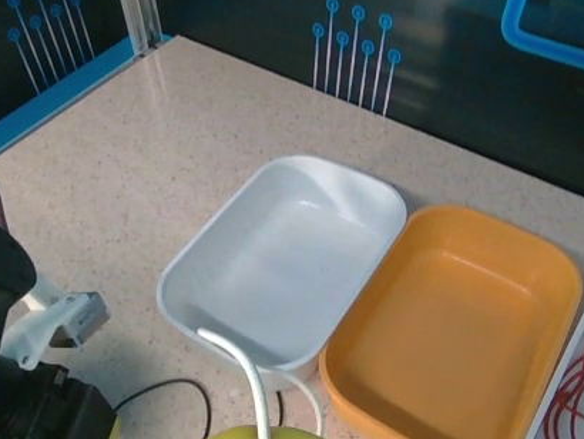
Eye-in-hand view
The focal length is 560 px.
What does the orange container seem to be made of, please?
It seems to be plastic.
Estimate depth: the orange tray at [449, 331]. Tell me briefly.
Looks like 53cm.
In this picture, how far from the camera is the spot at pixel [133, 382]? Tell me briefly.
Roughly 50cm.
Which has the larger distance to the camera, the spot at pixel [265, 328] or the spot at pixel [301, 97]? Answer in a sentence.
The spot at pixel [301, 97] is deeper.
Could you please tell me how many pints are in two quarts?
Four pints
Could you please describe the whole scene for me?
Two empty rounded rectangular trays, one pale and one orange, sit side by side on a speckled light countertop. Behind them is a dark panel decorated with blue circles on thin light lines. Parts of some equipment, along with a few cables, can be seen near the edges of the view.
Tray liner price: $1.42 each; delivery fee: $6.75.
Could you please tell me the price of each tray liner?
$1.42 each
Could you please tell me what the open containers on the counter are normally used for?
They are normally used for holding or sorting items.
What is the distance between the camera and the spot at pixel [497, 327]? Tell me briefly.
Somewhere near 53cm.
